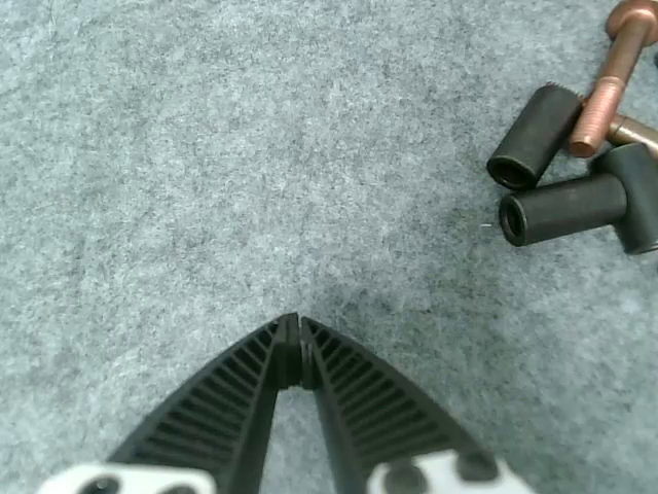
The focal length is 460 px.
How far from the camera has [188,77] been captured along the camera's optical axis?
0.186 metres

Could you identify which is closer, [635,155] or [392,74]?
[635,155]

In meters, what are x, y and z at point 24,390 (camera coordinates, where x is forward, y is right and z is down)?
(0.155, -0.101, 0.048)

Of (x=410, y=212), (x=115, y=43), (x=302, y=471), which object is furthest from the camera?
(x=115, y=43)

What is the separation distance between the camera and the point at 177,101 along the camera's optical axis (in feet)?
0.599

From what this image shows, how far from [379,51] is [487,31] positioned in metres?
0.044

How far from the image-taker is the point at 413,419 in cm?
8.6

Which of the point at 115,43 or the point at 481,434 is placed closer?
the point at 481,434

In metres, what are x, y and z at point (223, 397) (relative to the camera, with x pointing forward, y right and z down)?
(0.094, -0.021, 0.030)

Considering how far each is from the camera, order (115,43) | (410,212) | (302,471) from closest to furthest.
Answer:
(302,471)
(410,212)
(115,43)

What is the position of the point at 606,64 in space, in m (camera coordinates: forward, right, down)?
(0.164, 0.099, -0.065)

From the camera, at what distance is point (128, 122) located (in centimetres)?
18.1

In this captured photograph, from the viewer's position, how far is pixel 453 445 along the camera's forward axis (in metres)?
0.079

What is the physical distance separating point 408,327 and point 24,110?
0.562 ft

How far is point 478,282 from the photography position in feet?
0.518

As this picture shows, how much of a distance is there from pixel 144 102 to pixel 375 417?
0.154 meters

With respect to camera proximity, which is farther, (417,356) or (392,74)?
(392,74)

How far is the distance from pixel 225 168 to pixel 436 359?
0.102 metres

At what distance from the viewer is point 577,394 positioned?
0.481 feet

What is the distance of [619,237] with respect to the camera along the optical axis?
15.5 centimetres

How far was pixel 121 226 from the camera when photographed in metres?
0.170

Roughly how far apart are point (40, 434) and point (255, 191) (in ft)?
0.350

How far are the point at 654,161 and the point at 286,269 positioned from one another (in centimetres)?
12.7
